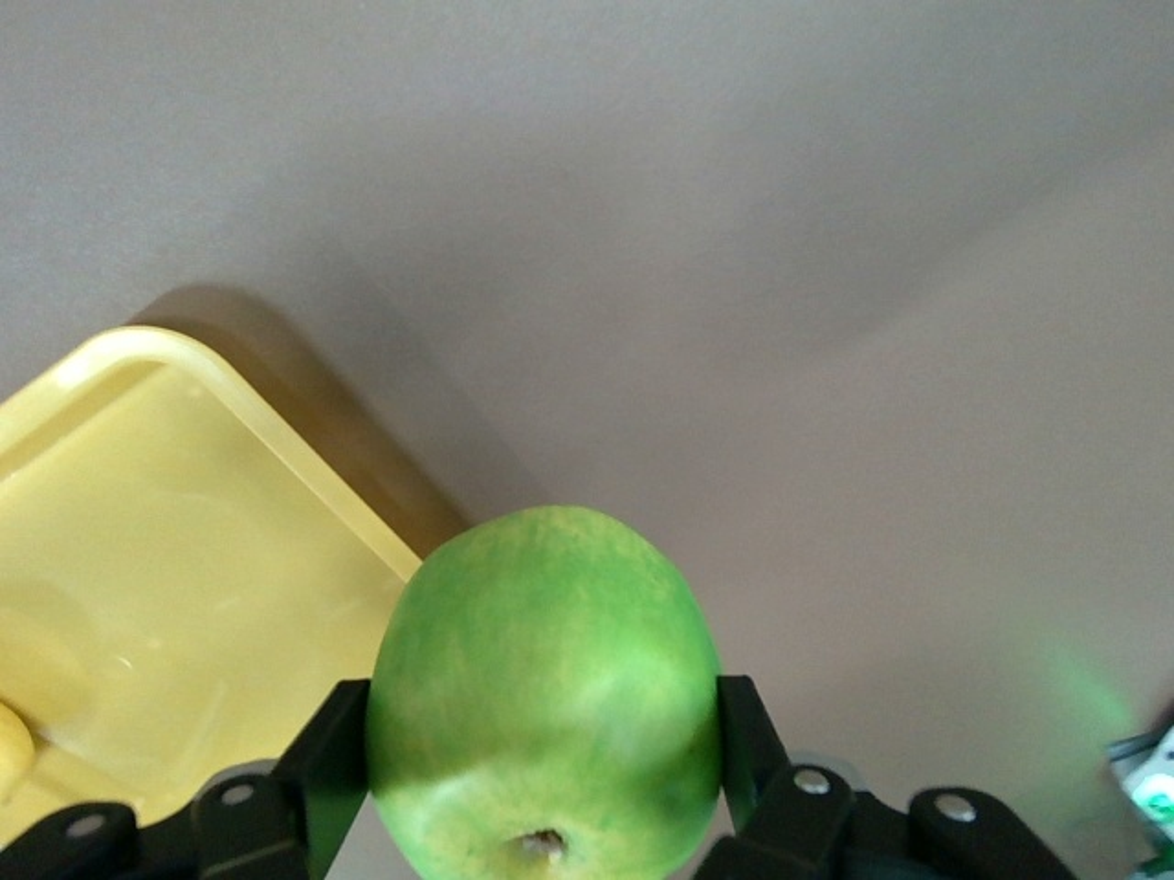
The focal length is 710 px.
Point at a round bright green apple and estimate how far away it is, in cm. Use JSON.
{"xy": [543, 743], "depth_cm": 12.4}
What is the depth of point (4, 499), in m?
0.324
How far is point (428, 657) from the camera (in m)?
0.135
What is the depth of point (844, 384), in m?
0.336
